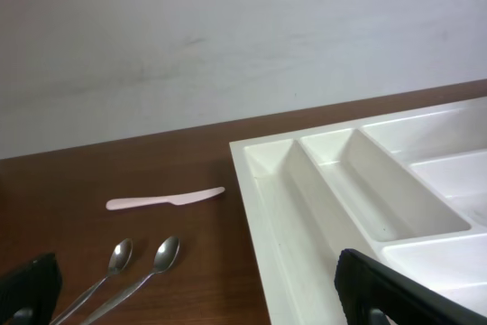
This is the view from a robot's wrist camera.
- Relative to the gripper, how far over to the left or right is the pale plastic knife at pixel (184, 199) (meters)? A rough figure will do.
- 0.02 m to the left.
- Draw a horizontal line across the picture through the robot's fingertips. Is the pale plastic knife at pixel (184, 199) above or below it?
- Above.
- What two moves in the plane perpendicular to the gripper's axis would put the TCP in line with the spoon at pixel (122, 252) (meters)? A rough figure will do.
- 0.09 m to the left / 0.16 m down.
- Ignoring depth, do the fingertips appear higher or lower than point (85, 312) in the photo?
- Higher.
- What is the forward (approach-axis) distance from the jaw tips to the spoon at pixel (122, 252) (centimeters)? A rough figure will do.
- 18 cm.
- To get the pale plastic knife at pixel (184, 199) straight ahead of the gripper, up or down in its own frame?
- Down.
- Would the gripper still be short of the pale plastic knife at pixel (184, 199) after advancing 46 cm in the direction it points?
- Nope.
